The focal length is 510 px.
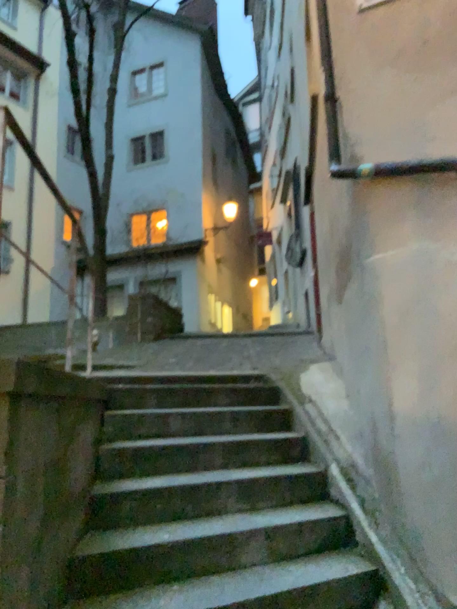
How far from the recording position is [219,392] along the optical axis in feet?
13.3

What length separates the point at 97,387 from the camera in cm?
271

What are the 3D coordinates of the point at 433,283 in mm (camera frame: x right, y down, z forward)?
(1008, -73, 2492)

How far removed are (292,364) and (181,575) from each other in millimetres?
2516

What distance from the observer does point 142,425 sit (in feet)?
10.7

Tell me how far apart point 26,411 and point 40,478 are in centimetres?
29

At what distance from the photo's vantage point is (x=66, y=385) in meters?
1.98

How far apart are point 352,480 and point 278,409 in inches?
36.0

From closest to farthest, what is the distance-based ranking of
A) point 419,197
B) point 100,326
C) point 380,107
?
point 419,197 < point 380,107 < point 100,326

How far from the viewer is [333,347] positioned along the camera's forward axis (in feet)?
14.5

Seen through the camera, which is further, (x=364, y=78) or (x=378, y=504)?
(x=364, y=78)

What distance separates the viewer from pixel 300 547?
8.40ft

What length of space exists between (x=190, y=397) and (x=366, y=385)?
4.90 feet

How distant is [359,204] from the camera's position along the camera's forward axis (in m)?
2.98

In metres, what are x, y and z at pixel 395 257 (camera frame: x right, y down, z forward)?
(0.88, -0.22, 2.68)

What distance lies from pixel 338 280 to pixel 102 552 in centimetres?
259

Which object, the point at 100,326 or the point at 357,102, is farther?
the point at 100,326

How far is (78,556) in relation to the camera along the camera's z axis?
84.2 inches

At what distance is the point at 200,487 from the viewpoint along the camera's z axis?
2.80 metres

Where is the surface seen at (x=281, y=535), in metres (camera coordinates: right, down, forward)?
(0.27, 1.21, 2.60)

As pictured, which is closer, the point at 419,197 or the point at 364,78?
the point at 419,197

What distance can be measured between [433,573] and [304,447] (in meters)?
1.20

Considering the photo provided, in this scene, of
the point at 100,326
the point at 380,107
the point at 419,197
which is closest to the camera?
the point at 419,197
